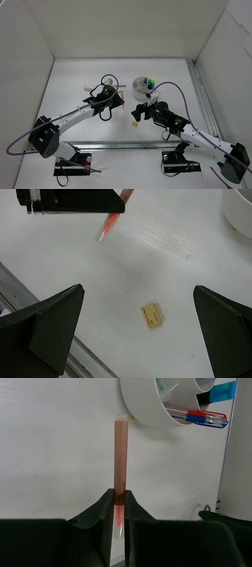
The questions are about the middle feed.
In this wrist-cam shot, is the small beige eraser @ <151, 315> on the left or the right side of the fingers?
right

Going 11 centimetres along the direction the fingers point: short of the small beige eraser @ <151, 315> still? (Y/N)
N

